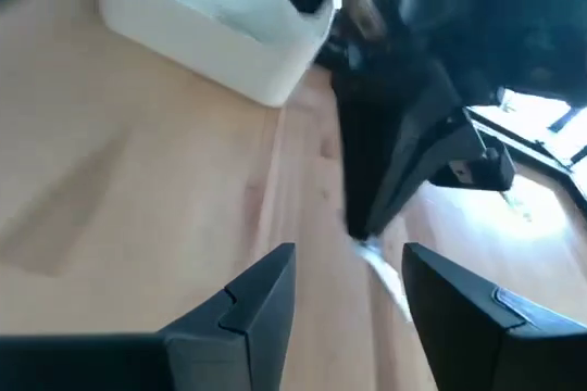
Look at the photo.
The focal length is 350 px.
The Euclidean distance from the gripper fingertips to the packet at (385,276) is 17 centimetres.
